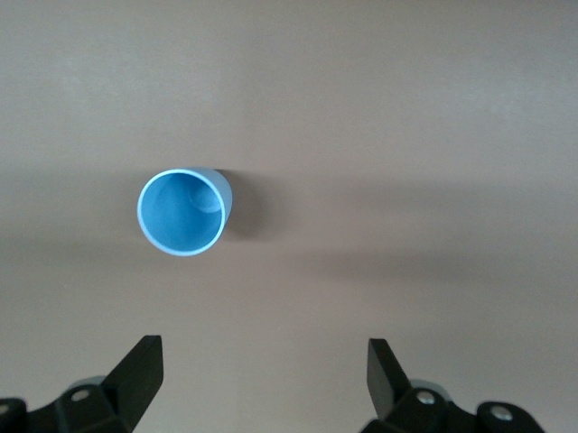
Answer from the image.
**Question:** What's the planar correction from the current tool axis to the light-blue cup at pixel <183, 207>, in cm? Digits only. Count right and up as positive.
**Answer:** (-10.9, 4.4)

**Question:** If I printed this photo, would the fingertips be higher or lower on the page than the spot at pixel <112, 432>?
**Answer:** higher

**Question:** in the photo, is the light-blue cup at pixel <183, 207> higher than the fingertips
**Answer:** yes

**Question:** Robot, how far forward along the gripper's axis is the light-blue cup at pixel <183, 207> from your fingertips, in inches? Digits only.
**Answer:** 9.4

